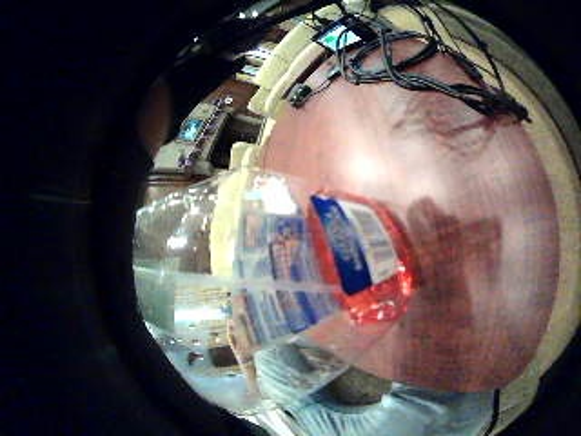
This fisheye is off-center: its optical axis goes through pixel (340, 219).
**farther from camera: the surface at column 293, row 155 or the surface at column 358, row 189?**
surface at column 293, row 155

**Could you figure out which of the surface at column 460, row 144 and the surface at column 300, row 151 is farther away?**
surface at column 300, row 151

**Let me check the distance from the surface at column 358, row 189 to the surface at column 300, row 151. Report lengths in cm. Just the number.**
18.8

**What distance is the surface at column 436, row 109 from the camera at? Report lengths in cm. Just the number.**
10.0

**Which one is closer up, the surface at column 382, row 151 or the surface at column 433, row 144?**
surface at column 433, row 144

